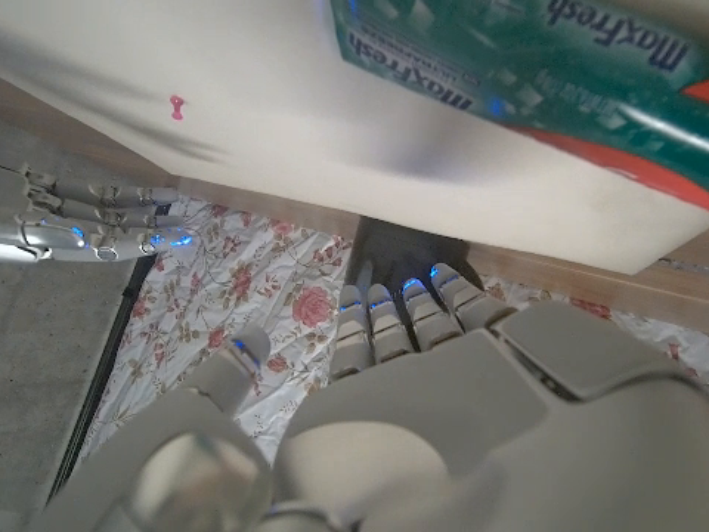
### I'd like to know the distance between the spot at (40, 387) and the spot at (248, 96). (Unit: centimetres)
Roughly 100.4 centimetres

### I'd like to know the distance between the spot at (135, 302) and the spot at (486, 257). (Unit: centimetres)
Roughly 89.4 centimetres

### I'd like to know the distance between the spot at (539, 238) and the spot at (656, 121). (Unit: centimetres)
Roughly 20.1 centimetres

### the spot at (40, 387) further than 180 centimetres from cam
No

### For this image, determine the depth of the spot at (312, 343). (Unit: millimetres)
Roughly 669 millimetres

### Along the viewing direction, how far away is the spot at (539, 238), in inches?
Roughly 10.4 inches

